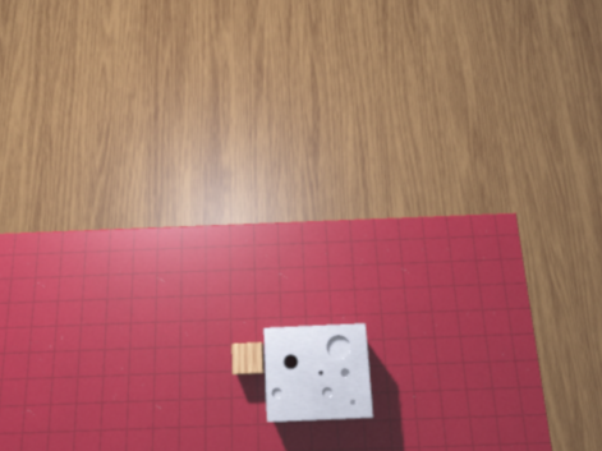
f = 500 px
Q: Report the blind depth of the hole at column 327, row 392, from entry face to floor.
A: About 0.4 cm.
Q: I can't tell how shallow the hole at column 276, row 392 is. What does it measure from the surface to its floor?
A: About 0.5 cm.
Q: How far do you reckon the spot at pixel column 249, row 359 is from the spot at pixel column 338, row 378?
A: About 11.6 cm.
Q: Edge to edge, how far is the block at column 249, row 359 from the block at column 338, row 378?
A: About 0.6 cm.
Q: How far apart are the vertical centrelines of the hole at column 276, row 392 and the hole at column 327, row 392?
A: About 5.9 cm.
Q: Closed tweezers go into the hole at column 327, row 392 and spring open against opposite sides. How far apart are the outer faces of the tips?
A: About 1.2 cm.
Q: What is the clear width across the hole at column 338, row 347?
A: About 2.9 cm.
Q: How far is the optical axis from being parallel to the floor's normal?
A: About 15°.
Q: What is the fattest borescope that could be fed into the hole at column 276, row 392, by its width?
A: About 1.2 cm.
